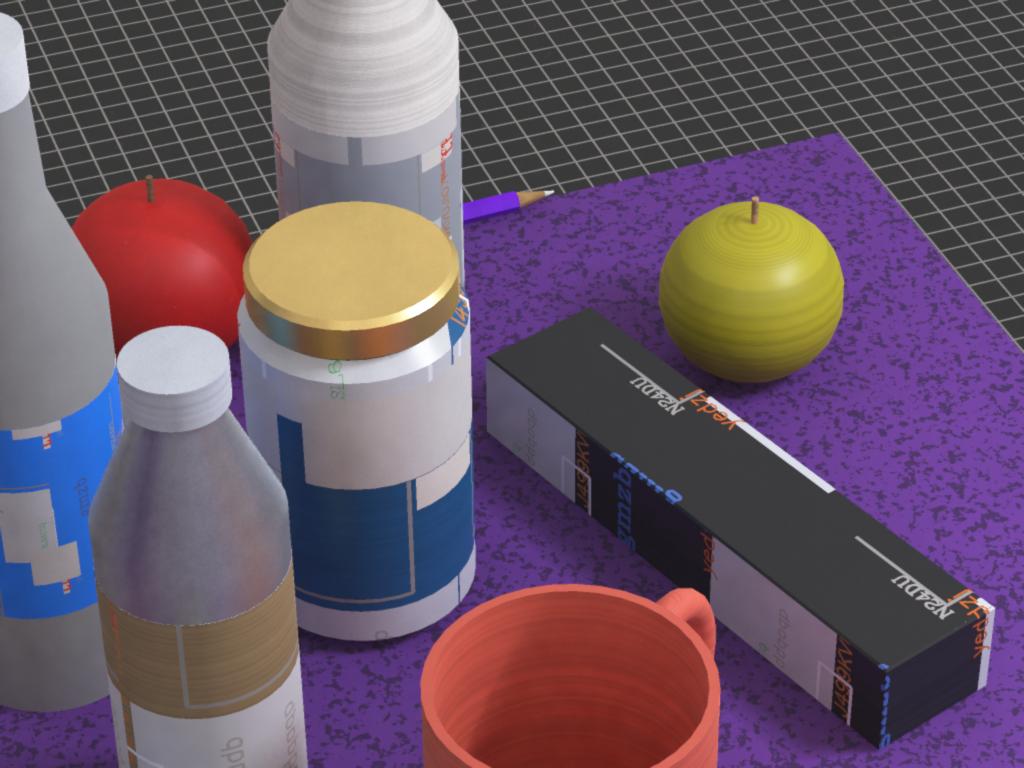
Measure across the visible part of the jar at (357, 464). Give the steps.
Physical size ≈ 14.2 cm
Opposite edges: (350, 202), (363, 640)
Size in the image = sqrt((363 - 350)^2 + (640 - 202)^2) = 438 px
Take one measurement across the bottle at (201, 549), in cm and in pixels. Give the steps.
Physical size ≈ 5.5 cm
Opposite edges: (93, 558), (290, 542)
Size in the image = sqrt((290 - 93)^2 + (558 - 542)^2) = 198 px
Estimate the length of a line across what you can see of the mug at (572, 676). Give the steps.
Physical size ≈ 8.2 cm
Opposite edges: (422, 676), (718, 676)
Size in the image = 718 - 422 = 296 px
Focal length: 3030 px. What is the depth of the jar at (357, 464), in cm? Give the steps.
Distance = focal length * physical size / size in the image = 3030 * 14.2 / 438 = 98.2 cm
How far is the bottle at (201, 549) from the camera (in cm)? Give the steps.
Distance = focal length * physical size / size in the image = 3030 * 5.5 / 198 = 84.2 cm
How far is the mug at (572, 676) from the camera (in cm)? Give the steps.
Distance = focal length * physical size / size in the image = 3030 * 8.2 / 296 = 83.9 cm
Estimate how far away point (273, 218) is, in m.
2.338
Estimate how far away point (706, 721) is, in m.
0.823
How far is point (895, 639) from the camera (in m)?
0.930
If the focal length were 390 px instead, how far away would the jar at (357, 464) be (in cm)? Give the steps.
Distance = focal length * physical size / size in the image = 390 * 14.2 / 438 = 12.6 cm
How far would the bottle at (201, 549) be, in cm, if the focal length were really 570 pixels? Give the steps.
Distance = focal length * physical size / size in the image = 570 * 5.5 / 198 = 15.8 cm
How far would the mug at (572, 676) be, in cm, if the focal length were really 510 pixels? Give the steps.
Distance = focal length * physical size / size in the image = 510 * 8.2 / 296 = 14.1 cm
